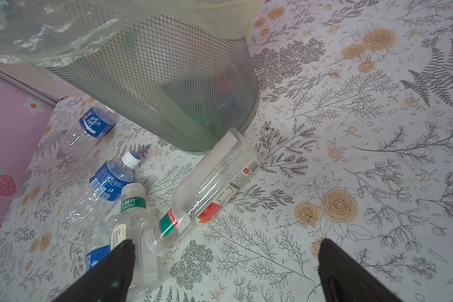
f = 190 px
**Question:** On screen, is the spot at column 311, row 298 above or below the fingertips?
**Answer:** The spot at column 311, row 298 appears below the fingertips in the picture.

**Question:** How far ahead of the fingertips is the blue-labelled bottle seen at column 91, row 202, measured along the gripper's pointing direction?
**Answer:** Approximately 21.4 cm.

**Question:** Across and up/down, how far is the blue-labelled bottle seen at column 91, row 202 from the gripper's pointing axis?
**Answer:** Go 25.3 cm left and 16.9 cm down.

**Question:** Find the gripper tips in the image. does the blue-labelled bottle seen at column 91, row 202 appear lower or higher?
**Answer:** The blue-labelled bottle seen at column 91, row 202 is higher in the image.

